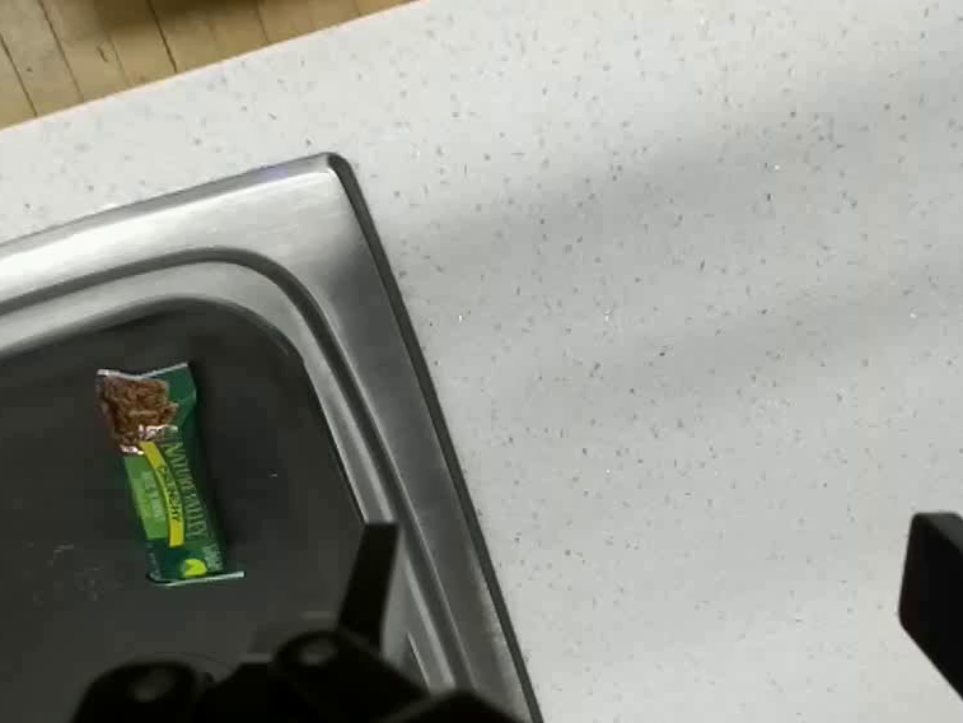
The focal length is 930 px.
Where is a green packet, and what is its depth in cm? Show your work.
Position in the image: (150, 399)
Edges: (142, 373), (192, 580)
Size in pixels = √((192 - 142)² + (580 - 373)²) = 213 px
Real size ≈ 13.0 cm
Depth = focal length · real size / size in pixels = 930 · 13.0 / 213 = 56.8 cm
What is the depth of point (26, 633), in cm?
57.1
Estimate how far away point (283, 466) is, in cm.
55.3
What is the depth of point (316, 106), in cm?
36.5
